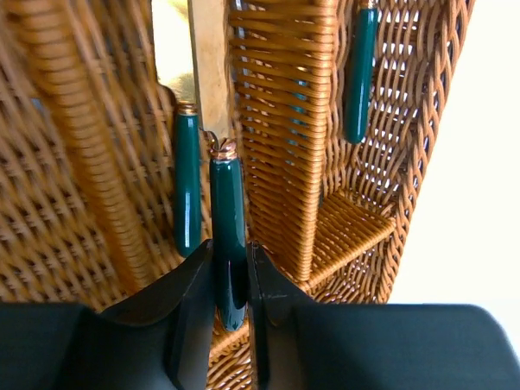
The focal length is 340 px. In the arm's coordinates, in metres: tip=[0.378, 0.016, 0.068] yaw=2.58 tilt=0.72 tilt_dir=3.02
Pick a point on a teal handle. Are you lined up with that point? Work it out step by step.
Teal handle: pixel (356, 116)
Going straight down, the gripper lands at: (185, 209)
Error right in the image ≈ 0.124 m
Error up in the image ≈ 0.025 m
Image right, in the arm's axes = (cos(yaw), sin(yaw)) = (cos(2.58), sin(2.58)) = (-0.846, 0.533)
Image up, in the arm's axes = (-sin(yaw), cos(yaw)) = (-0.533, -0.846)
Move = error right × image right + error up × image up = 0.124 × (-0.846, 0.533) + 0.025 × (-0.533, -0.846) = (-0.118, 0.045) m
New position = tip + move = (0.378, 0.016) + (-0.118, 0.045) = (0.260, 0.061) m
Length of the move = √((-0.118)² + 0.045²) = 0.126 m
Lined up (within 0.02 m)? 0.126 ≥ 0.02, so no
